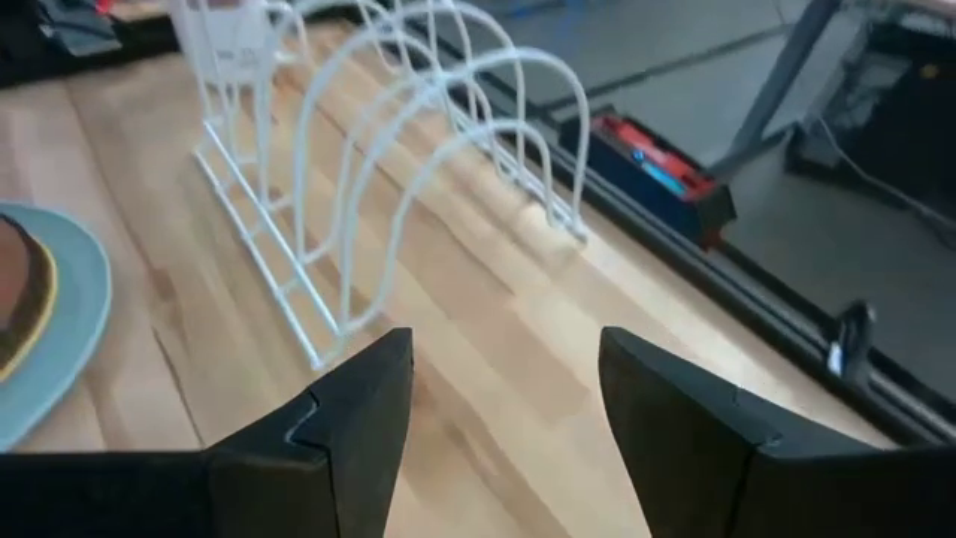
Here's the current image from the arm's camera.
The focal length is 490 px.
For the tool tip to get to the teal plate at (38, 383), move it 27.1 centimetres to the left, 11.1 centimetres down and 14.8 centimetres forward.
